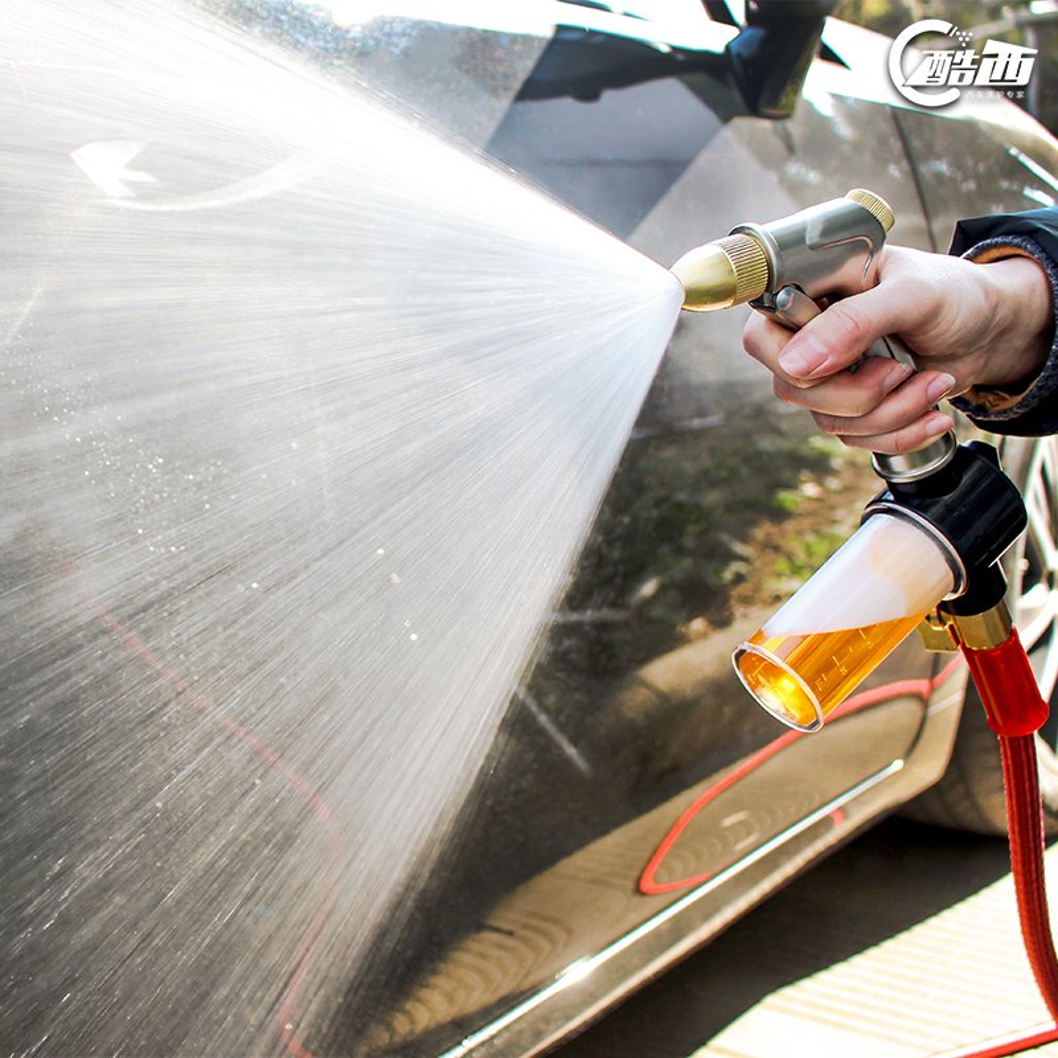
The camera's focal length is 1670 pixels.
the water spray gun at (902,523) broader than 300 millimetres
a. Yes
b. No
b.
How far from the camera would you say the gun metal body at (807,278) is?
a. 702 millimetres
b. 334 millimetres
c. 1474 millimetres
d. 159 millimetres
a.
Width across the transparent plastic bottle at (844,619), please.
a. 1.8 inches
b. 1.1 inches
a.
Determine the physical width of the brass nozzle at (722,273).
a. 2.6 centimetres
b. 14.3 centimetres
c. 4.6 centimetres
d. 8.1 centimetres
a.
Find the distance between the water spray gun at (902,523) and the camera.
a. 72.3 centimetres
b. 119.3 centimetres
a.
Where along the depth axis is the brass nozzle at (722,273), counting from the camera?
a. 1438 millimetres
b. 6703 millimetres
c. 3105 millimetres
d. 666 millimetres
d.
